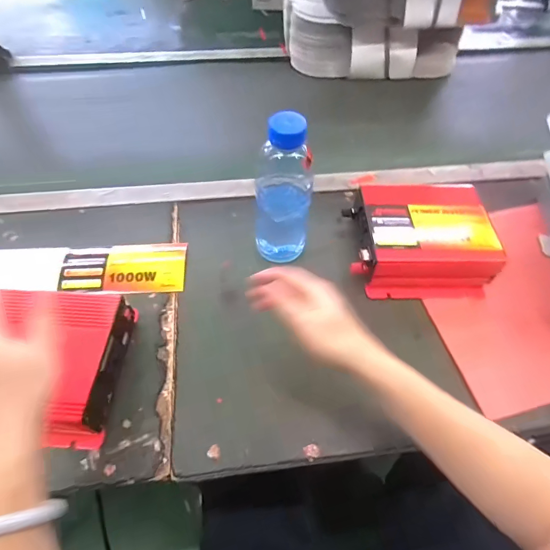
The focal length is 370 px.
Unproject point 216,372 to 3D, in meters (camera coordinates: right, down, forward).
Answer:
(-0.071, 0.119, 0.448)

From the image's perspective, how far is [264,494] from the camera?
1.753ft

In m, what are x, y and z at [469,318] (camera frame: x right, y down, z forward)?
(0.265, 0.059, 0.503)

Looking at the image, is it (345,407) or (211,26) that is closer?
(345,407)

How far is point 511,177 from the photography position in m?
0.645

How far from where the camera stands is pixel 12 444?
281 mm

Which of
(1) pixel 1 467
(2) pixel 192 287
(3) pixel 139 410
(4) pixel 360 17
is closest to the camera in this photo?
(1) pixel 1 467

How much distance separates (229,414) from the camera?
1.390ft

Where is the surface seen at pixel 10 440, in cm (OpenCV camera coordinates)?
(-20.1, 12.6, 28.0)

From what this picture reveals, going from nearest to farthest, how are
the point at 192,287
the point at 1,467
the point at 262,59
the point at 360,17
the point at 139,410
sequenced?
the point at 1,467 < the point at 139,410 < the point at 192,287 < the point at 360,17 < the point at 262,59

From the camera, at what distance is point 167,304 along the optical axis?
49.8 cm

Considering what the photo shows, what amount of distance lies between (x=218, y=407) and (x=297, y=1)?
0.802 meters

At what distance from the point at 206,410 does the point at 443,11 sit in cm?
76.2

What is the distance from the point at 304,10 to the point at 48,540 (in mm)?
912

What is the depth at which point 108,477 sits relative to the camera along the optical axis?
0.387 m

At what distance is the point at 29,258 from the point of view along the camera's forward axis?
0.513 metres

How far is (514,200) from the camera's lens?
1.998 feet

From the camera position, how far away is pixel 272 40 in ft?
2.804

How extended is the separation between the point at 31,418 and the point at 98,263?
273mm

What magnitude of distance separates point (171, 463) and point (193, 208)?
1.202 feet

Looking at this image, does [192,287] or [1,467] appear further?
[192,287]

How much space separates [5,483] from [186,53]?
864 millimetres
